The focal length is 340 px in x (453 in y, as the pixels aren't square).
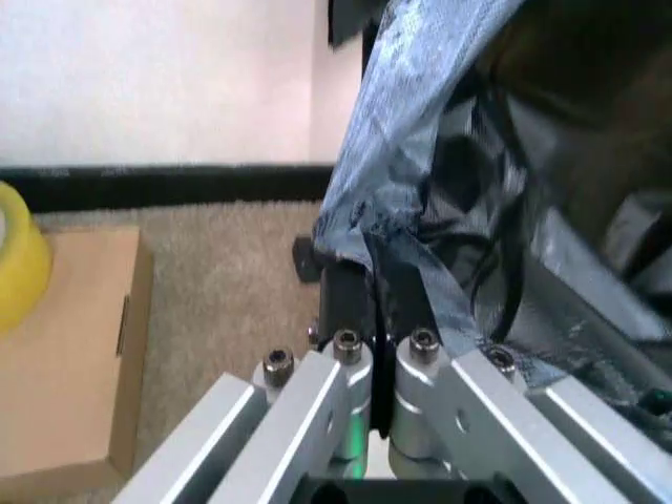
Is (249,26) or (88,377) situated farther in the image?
(249,26)

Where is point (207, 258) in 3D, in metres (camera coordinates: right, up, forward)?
(-0.166, -0.005, 0.437)

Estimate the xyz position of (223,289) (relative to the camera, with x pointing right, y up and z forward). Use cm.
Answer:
(-14.1, -3.3, 42.3)

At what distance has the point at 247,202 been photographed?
48.8 centimetres

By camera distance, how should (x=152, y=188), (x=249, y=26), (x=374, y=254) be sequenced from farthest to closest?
(x=152, y=188)
(x=249, y=26)
(x=374, y=254)

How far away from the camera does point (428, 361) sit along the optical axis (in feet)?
0.284

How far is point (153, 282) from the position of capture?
0.408 metres

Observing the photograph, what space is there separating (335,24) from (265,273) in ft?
0.788

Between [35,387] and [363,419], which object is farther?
[35,387]

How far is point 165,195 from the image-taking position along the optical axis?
1.478ft

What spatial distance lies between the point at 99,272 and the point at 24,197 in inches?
6.63

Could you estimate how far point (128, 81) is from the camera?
36.4cm

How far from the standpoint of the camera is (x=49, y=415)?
267 millimetres

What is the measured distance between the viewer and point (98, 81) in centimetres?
35.6

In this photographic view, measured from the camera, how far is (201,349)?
0.384 meters

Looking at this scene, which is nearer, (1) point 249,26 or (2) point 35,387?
(2) point 35,387

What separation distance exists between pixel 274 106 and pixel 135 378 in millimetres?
273

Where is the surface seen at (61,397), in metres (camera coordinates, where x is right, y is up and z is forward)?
(-0.225, -0.088, 0.274)

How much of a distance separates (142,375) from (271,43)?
0.300 metres

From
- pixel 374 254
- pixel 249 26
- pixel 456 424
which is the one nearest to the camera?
pixel 456 424

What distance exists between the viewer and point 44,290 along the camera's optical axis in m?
0.313

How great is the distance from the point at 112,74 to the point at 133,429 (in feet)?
0.896

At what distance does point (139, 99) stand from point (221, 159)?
10.4cm
